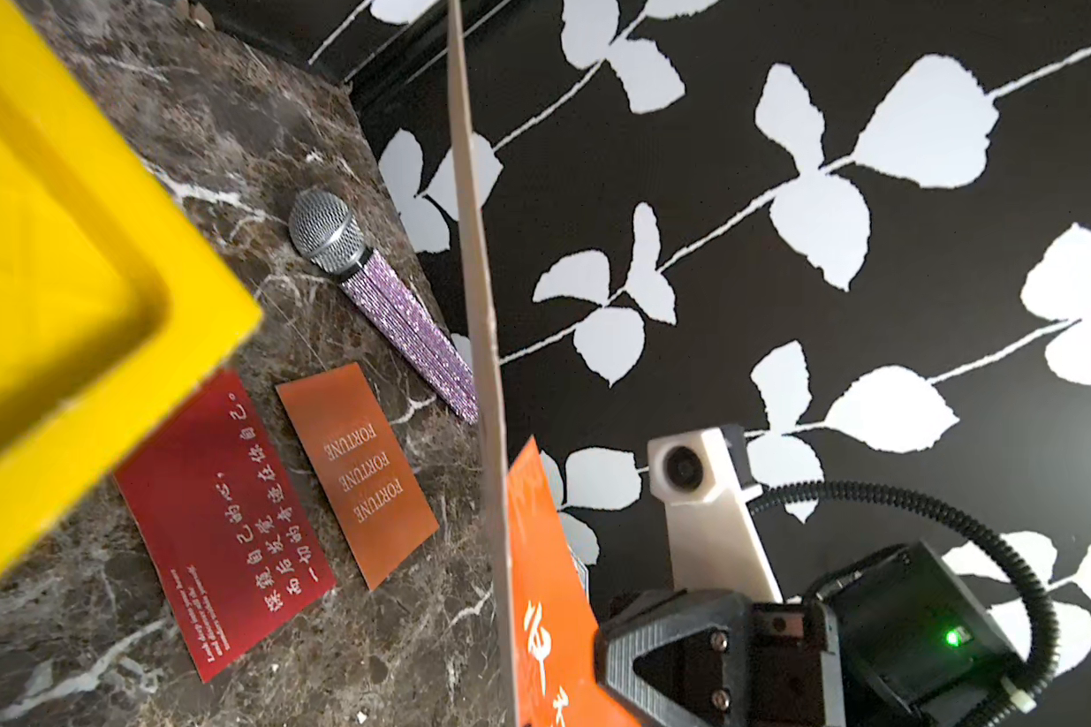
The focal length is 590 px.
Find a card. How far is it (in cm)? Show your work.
Position in the image: (206, 482)
Edge pixels: (150, 554), (292, 489)
Size in the image = √((292 − 150)² + (554 − 489)²) = 156 px
Actual size ≈ 8.8 cm
Distance from the camera = focal length × actual size / size in the image = 590 × 8.8 / 156 = 33.3 cm
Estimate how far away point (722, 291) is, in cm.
60.9
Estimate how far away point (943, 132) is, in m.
0.518
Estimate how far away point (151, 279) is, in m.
0.069
